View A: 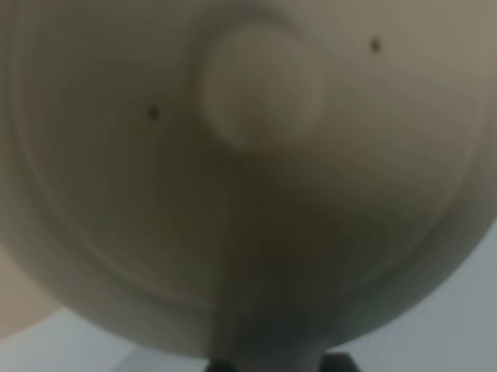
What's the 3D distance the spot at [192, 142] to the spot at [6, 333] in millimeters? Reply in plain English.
approx 282 mm
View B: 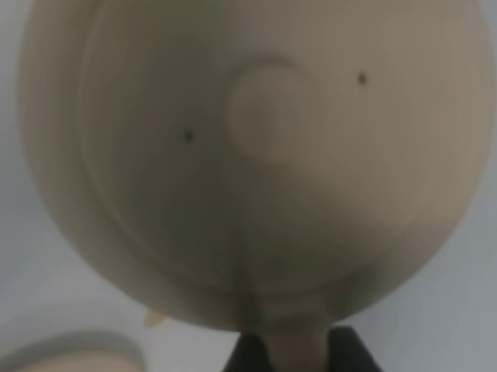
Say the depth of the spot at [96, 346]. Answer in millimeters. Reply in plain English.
About 262 mm from the camera.
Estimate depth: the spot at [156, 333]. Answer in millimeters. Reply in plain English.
The camera is 285 mm from the spot at [156, 333].
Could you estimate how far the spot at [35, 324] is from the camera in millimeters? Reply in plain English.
234 mm.
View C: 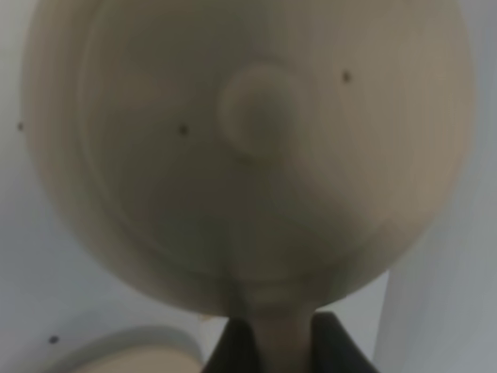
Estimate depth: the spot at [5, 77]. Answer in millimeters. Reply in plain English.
Somewhere near 169 mm.
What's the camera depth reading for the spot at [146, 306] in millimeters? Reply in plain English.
Its depth is about 249 mm.
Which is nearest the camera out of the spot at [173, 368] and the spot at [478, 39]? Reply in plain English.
The spot at [173, 368] is the nearer one.
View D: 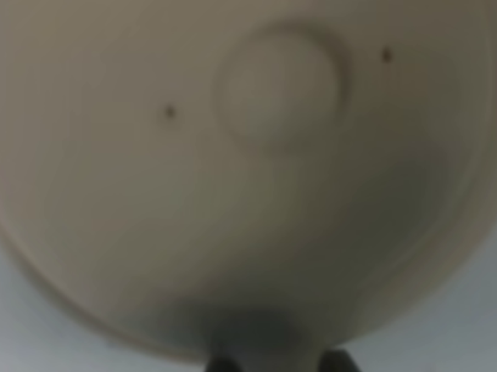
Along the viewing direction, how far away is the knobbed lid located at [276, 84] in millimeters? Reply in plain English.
It's 161 mm away.
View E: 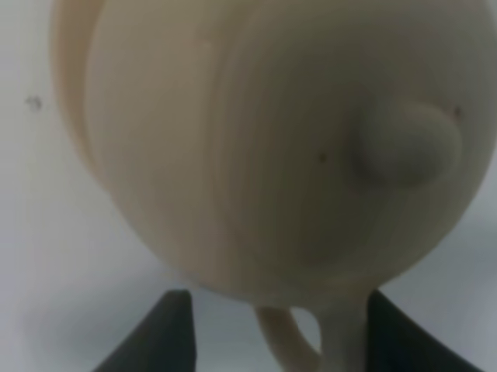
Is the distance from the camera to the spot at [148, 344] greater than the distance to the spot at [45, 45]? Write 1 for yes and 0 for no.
0
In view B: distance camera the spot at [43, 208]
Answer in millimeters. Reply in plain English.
209 mm or so.
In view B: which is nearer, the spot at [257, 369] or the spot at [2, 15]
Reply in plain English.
the spot at [257, 369]
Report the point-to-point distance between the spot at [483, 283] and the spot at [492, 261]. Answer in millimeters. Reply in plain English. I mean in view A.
Around 15 mm, point to point.
